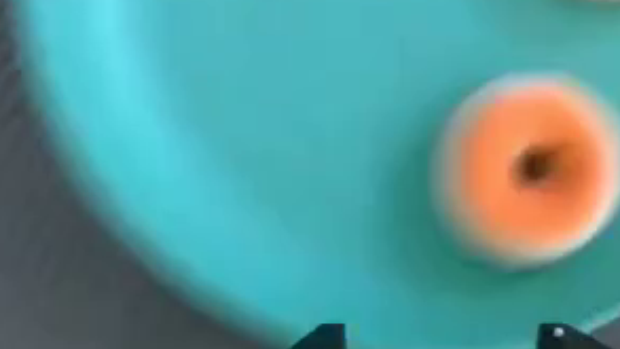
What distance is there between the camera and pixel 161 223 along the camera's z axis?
0.171 m

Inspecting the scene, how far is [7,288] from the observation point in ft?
0.620

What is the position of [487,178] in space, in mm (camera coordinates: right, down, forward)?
(45, 1, 172)

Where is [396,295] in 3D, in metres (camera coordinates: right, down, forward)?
(0.023, 0.032, 0.178)

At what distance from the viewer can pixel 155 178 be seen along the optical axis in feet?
0.584

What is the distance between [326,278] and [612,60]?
105mm

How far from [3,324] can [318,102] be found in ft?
0.335

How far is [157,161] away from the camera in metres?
0.182

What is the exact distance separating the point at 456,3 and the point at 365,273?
8.2cm

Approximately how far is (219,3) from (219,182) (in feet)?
0.165

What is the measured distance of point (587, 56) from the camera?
0.196m

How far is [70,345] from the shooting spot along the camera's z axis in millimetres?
186

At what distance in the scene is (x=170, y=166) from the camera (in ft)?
0.601

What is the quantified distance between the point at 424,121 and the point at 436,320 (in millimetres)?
56

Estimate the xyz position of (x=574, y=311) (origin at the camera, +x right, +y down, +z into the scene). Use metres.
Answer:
(0.066, 0.034, 0.165)

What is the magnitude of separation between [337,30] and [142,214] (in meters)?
0.074

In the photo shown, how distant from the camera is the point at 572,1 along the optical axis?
0.651 feet

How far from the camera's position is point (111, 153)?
173 millimetres
